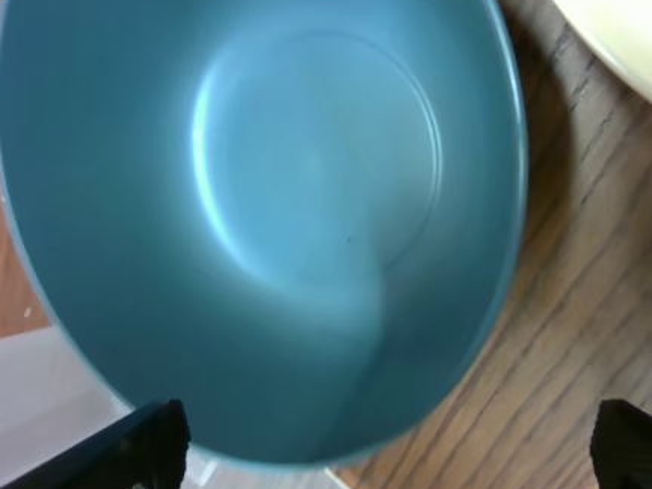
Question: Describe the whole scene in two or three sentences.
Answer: A smooth, empty blue bowl fills most of the view, seen from above on a surface with a wood grain. The edge of a pale, cream-coloured object shows in the top right corner, and something whitish and translucent lies at the lower left. Two dark gripper fingertips poke in along the bottom of the picture.

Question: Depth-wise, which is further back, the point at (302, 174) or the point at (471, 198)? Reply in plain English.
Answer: The point at (302, 174), it's more distant.

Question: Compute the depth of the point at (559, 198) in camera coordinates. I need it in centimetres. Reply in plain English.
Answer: I'd estimate 14.5 cm.

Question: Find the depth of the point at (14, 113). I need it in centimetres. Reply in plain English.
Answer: That's 16.6 cm.

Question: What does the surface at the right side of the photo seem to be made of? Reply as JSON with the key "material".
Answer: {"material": "wood"}

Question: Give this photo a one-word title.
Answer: Bowl

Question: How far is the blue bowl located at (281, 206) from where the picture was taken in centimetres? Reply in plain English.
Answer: It's roughly 19.7 cm from the lens.

